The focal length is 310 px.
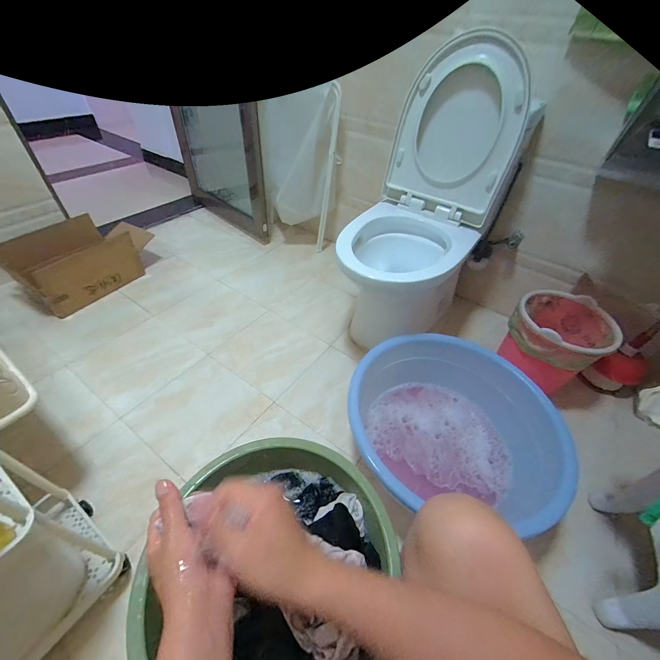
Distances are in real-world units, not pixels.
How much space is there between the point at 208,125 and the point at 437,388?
1536mm

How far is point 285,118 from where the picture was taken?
1.14 m

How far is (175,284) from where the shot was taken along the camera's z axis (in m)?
1.23

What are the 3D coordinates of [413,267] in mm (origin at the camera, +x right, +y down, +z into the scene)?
(281, -211, 1032)

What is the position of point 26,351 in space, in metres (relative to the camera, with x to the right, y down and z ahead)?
(-0.920, 0.066, 0.928)

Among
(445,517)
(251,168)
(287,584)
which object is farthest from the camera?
(251,168)

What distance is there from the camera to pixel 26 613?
50.7cm

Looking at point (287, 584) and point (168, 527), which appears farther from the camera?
point (168, 527)

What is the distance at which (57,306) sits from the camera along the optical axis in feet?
3.38

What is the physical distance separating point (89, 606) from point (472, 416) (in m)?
0.95

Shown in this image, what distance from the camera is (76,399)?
0.85 m

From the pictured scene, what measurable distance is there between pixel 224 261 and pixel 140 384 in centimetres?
70.1

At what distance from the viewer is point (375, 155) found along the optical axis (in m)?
1.17

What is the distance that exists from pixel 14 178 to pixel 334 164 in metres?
1.12

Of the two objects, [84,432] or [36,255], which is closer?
[84,432]

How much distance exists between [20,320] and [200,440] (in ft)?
2.64

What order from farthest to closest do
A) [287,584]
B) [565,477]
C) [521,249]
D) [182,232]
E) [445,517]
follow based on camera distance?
[182,232]
[521,249]
[565,477]
[445,517]
[287,584]

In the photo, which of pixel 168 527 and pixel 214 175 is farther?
pixel 214 175

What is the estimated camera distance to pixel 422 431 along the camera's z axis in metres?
0.85

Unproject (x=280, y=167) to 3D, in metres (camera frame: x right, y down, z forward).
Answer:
(-0.203, -0.667, 1.256)

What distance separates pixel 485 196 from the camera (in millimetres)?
886

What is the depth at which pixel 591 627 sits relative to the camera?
0.64 m

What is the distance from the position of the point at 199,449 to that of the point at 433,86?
1.15m
